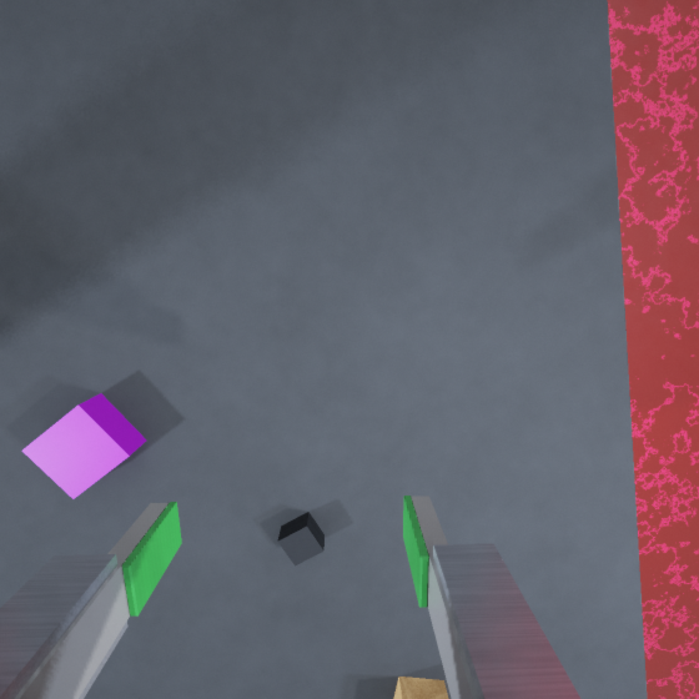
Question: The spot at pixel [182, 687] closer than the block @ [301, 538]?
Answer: no

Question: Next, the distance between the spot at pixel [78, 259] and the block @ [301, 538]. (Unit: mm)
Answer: approximately 229 mm

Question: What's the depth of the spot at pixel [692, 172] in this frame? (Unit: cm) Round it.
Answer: approximately 112 cm

